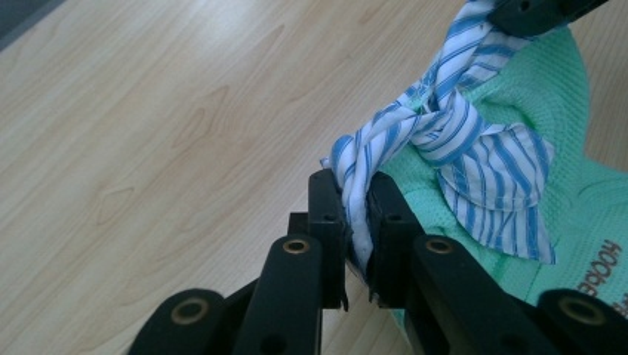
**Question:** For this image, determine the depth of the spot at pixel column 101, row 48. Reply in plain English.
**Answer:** It's 26.3 centimeters away.

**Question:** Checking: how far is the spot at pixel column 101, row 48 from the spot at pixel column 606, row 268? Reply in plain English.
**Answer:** Roughly 37.9 centimeters in a straight line.

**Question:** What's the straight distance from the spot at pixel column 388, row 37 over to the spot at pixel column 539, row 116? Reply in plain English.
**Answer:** Around 15.6 centimeters, point to point.

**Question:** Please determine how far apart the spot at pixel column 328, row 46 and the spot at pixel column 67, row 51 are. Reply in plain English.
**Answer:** 21.6 centimeters

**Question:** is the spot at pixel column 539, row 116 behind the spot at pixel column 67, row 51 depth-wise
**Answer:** no

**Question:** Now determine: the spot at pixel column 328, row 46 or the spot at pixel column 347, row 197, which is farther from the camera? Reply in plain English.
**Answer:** the spot at pixel column 328, row 46

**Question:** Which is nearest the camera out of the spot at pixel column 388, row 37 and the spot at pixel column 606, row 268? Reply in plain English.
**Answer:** The spot at pixel column 606, row 268 is closest.

